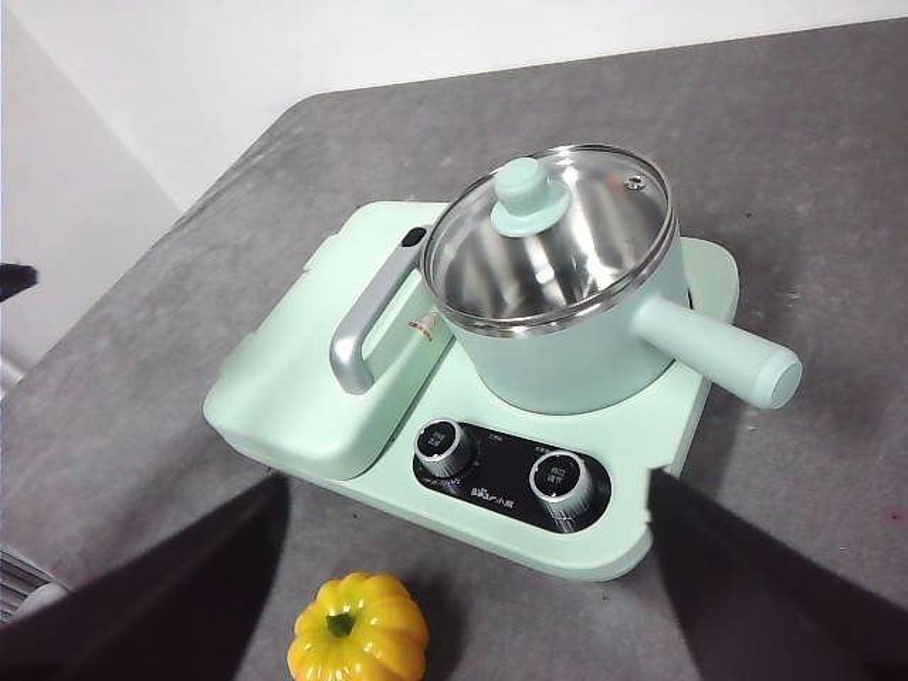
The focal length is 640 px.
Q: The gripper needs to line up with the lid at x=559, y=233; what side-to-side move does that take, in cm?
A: right: 5.3
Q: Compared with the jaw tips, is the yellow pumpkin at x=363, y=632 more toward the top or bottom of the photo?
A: bottom
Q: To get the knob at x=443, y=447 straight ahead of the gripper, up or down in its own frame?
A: down
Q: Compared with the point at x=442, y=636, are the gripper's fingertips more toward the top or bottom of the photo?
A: top
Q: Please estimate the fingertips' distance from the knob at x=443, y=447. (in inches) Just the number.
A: 11.0
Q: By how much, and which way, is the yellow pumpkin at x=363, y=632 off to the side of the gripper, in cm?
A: left: 5.8
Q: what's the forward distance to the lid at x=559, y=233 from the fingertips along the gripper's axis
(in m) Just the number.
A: 0.258
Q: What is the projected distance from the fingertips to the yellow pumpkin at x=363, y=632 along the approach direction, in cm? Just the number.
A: 17.6
